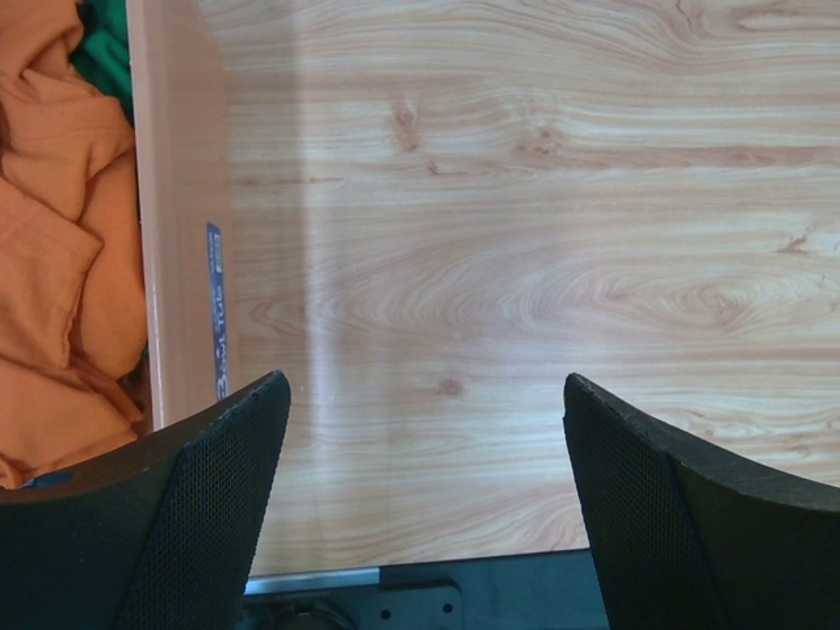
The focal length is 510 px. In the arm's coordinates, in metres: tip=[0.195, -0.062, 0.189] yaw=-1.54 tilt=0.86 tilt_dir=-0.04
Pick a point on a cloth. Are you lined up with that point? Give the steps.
Cloth: at (71, 272)
Spot straight below the gripper: (402, 350)
Offset right in the image: about -0.166 m
Offset up in the image: about 0.042 m
Image right, in the arm's axes = (cos(yaw), sin(yaw)) = (cos(-1.54), sin(-1.54)) = (0.031, -1.000)
Image up, in the arm's axes = (-sin(yaw), cos(yaw)) = (1.000, 0.031)
Move = offset right * image right + offset up * image up = -0.166 * (0.031, -1.000) + 0.042 * (1.000, 0.031) = (0.037, 0.167) m
Goal = tip + move = (0.195, -0.062) + (0.037, 0.167) = (0.232, 0.105) m
Distance to move = sqrt(0.037^2 + 0.167^2) = 0.171 m
Lined up (within 0.02 m)? 0.171 >= 0.02, so no
